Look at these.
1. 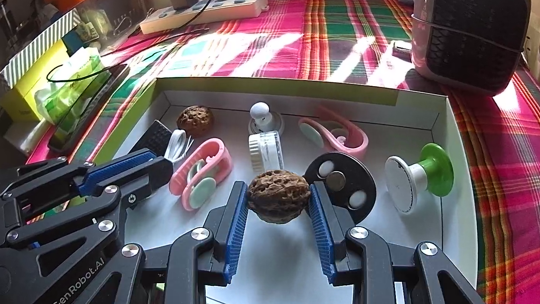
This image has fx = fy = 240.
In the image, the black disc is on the right.
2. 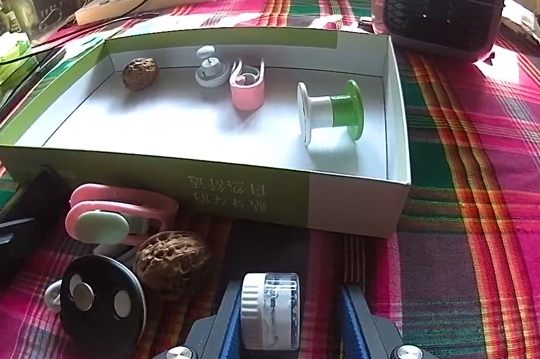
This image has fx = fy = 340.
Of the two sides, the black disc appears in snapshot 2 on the left.
